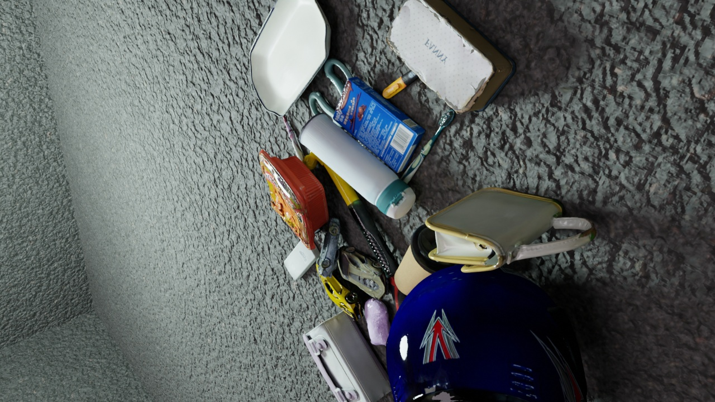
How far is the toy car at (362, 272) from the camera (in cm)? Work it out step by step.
Edge pixels: (338, 256), (386, 288)
Physical size across the view: about 11.4 cm
Size in pixels = sqrt((386 - 338)^2 + (288 - 256)^2) = 58 px
Focal length: about 510 px
Distance = focal length * physical size / size in pixels = 510 * 11.4 / 58 = 100.2 cm
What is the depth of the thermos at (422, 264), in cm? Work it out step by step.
Edge pixels: (423, 224), (406, 295)
Physical size across the view: about 11.9 cm
Size in pixels = sqrt((423 - 406)^2 + (295 - 224)^2) = 73 px
Distance = focal length * physical size / size in pixels = 510 * 11.9 / 73 = 83.1 cm
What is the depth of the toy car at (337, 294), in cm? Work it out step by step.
Edge pixels: (319, 277), (361, 312)
Physical size across the view: about 11.4 cm
Size in pixels = sqrt((361 - 319)^2 + (312 - 277)^2) = 55 px
Distance = focal length * physical size / size in pixels = 510 * 11.4 / 55 = 105.7 cm
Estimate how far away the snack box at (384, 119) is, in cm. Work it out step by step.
Edge pixels: (341, 96), (412, 153)
Physical size across the view: about 15.1 cm
Size in pixels = sqrt((412 - 341)^2 + (153 - 96)^2) = 91 px
Distance = focal length * physical size / size in pixels = 510 * 15.1 / 91 = 84.6 cm
